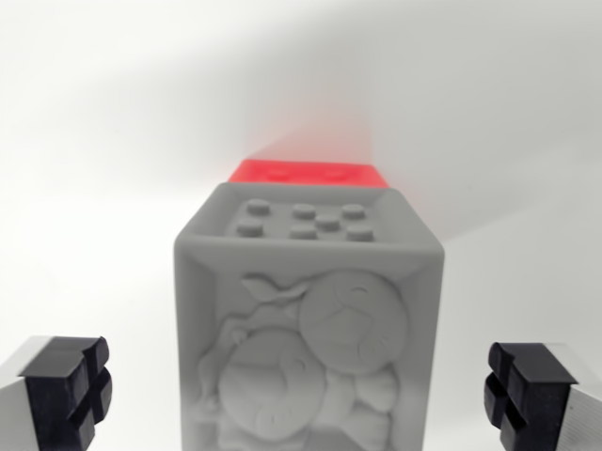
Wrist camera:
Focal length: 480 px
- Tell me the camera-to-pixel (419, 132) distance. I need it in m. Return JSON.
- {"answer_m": 0.194}
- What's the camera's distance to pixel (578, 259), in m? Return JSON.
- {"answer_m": 0.208}
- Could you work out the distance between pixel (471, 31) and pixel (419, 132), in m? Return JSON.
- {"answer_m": 0.042}
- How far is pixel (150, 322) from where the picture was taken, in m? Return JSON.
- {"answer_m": 0.219}
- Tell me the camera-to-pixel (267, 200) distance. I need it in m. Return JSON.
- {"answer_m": 0.139}
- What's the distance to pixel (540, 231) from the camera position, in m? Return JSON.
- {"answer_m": 0.205}
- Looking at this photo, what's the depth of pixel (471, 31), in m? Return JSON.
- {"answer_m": 0.184}
